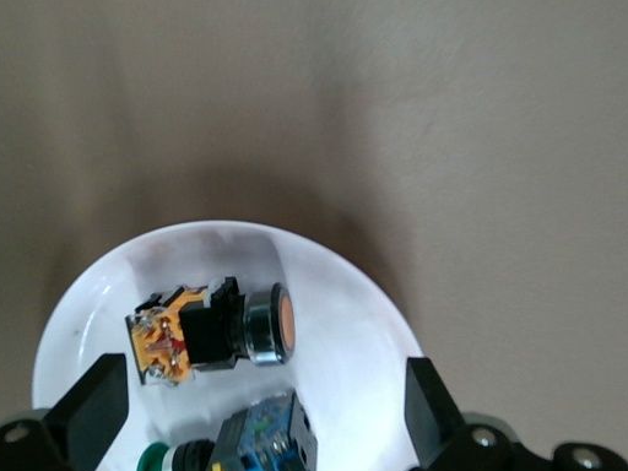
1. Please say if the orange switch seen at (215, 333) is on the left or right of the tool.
left
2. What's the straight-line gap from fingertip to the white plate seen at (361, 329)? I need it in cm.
6.8cm
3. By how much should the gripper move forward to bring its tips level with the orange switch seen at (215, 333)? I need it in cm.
3.3cm
